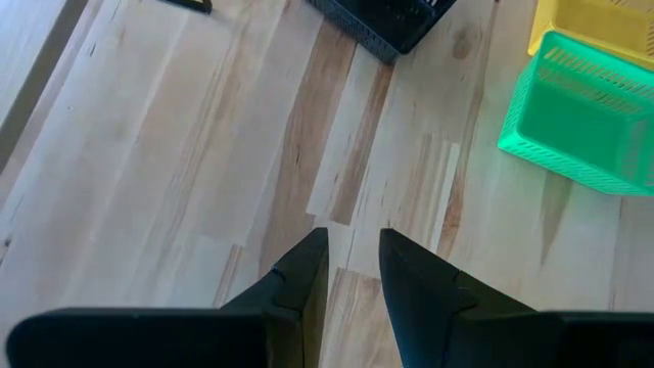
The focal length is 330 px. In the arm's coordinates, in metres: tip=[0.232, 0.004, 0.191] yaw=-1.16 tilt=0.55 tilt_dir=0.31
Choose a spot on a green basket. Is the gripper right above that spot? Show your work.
Green basket: at (577, 129)
Going straight down, the gripper lands at: (328, 250)
Offset right in the image ≈ 0.266 m
Offset up in the image ≈ 0.124 m
Image right, in the arm's axes = (cos(yaw), sin(yaw)) = (cos(-1.16), sin(-1.16)) = (0.399, -0.917)
Image up, in the arm's axes = (-sin(yaw), cos(yaw)) = (0.917, 0.399)
Move = offset right × image right + offset up × image up = 0.266 × (0.399, -0.917) + 0.124 × (0.917, 0.399) = (0.220, -0.194) m
Goal = tip + move = (0.232, 0.004) + (0.220, -0.194) = (0.452, -0.190) m
Length of the move = √(0.220² + (-0.194)²) = 0.293 m
Lined up (within 0.02 m)? 0.293 ≥ 0.02, so no
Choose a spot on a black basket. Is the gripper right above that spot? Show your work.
Black basket: at (386, 25)
Going straight down, the gripper lands at: (328, 250)
Offset right in the image ≈ 0.063 m
Offset up in the image ≈ 0.237 m
Image right, in the arm's axes = (cos(yaw), sin(yaw)) = (cos(-1.16), sin(-1.16)) = (0.399, -0.917)
Image up, in the arm's axes = (-sin(yaw), cos(yaw)) = (0.917, 0.399)
Move = offset right × image right + offset up × image up = 0.063 × (0.399, -0.917) + 0.237 × (0.917, 0.399) = (0.242, 0.037) m
Goal = tip + move = (0.232, 0.004) + (0.242, 0.037) = (0.474, 0.041) m
Length of the move = √(0.242² + 0.037²) = 0.245 m
Lined up (within 0.02 m)? 0.245 ≥ 0.02, so no
